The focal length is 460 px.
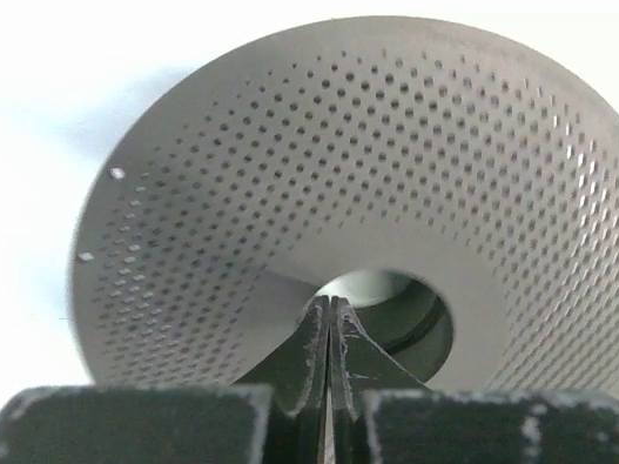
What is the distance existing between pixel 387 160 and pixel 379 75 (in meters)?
0.024

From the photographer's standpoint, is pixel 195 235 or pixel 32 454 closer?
pixel 32 454

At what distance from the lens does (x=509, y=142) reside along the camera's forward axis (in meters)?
0.133

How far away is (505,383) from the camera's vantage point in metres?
0.158

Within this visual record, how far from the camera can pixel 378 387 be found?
77 millimetres

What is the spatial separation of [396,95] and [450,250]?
5.0 centimetres

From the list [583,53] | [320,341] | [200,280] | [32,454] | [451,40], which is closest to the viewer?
[32,454]

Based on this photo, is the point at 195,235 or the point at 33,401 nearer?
the point at 33,401

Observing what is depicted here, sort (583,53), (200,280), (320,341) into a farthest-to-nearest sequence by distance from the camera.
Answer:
(583,53) > (200,280) > (320,341)

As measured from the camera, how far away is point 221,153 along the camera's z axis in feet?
0.442

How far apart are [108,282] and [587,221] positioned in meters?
0.153

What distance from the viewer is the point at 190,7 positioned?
17.7 cm

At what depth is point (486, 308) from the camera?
14.9 cm

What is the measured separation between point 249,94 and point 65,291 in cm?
15.5

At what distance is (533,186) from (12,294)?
0.235 meters

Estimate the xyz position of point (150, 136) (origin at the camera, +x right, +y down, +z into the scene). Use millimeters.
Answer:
(-45, -27, 134)

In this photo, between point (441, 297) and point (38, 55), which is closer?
point (441, 297)

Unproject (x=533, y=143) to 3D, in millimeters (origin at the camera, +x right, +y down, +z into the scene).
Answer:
(66, -26, 132)

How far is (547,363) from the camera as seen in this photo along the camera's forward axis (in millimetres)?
155

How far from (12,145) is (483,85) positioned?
7.36 inches

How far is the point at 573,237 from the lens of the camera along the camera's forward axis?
142 mm

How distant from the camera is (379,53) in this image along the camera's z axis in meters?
0.126

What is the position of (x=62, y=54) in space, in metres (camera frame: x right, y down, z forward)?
(-0.095, -0.068, 0.184)
